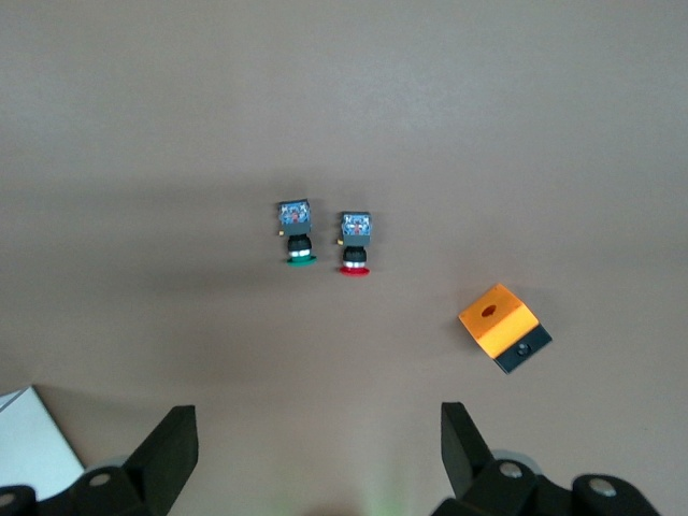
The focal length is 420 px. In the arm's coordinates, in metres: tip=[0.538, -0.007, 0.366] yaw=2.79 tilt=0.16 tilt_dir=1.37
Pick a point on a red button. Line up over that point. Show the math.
Red button: at (355, 245)
Where the gripper would land: (327, 227)
Offset right in the picture ≈ 0.033 m
Offset up in the picture ≈ -0.018 m
Picture right, in the arm's axes = (cos(yaw), sin(yaw)) = (cos(2.79), sin(2.79)) = (-0.939, 0.344)
Picture up, in the arm's axes = (-sin(yaw), cos(yaw)) = (-0.344, -0.939)
Move = offset right × picture right + offset up × picture up = 0.033 × (-0.939, 0.344) + (-0.018) × (-0.344, -0.939) = (-0.025, 0.028) m
New position = tip + move = (0.538, -0.007) + (-0.025, 0.028) = (0.513, 0.021) m
Length of the move = √((-0.025)² + 0.028²) = 0.038 m
Lined up before moving (within 0.02 m)? 0.038 ≥ 0.02, so no
